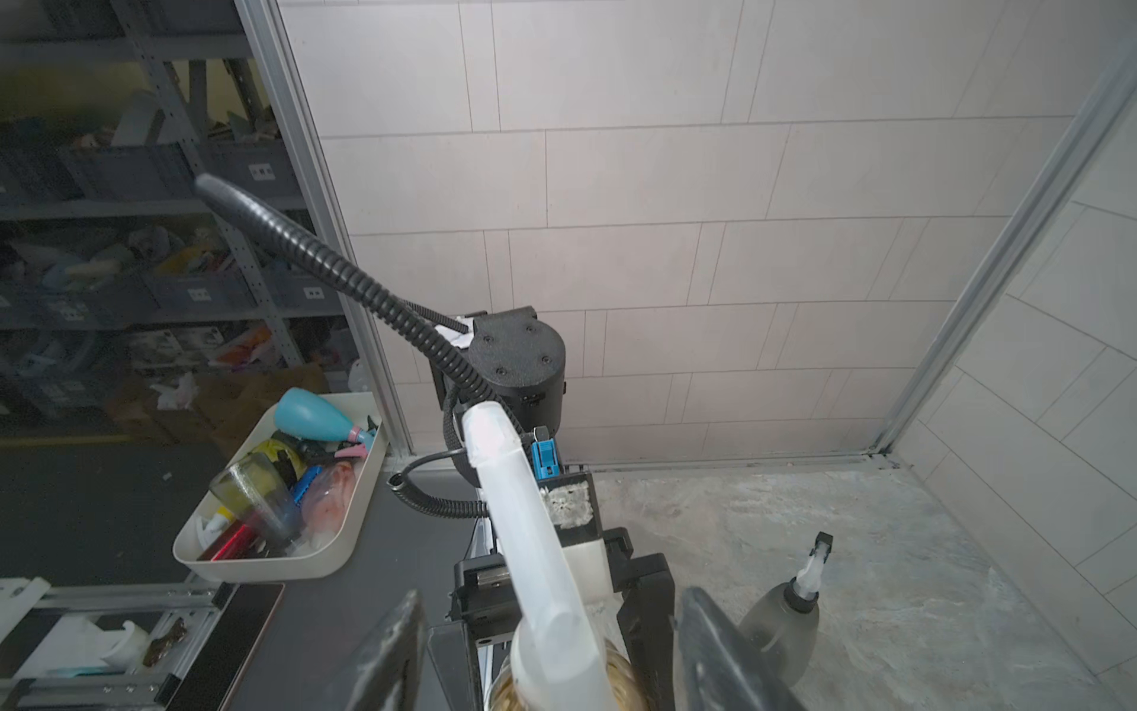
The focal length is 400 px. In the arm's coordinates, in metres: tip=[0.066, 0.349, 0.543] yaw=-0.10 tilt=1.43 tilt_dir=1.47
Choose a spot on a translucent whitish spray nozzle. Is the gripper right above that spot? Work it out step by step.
Translucent whitish spray nozzle: at (540, 585)
Where the gripper would land: (553, 605)
Error right in the image ≈ -0.002 m
Error up in the image ≈ 0.004 m
Image right, in the arm's axes = (cos(yaw), sin(yaw)) = (cos(-0.10), sin(-0.10)) = (0.995, -0.100)
Image up, in the arm's axes = (-sin(yaw), cos(yaw)) = (0.100, 0.995)
Move = error right × image right + error up × image up = -0.002 × (0.995, -0.100) + 0.004 × (0.100, 0.995) = (-0.002, 0.004) m
New position = tip + move = (0.066, 0.349) + (-0.002, 0.004) = (0.064, 0.353) m
Distance to move = √((-0.002)² + 0.004²) = 0.004 m
Lined up (within 0.02 m)? 0.004 < 0.02, so yes
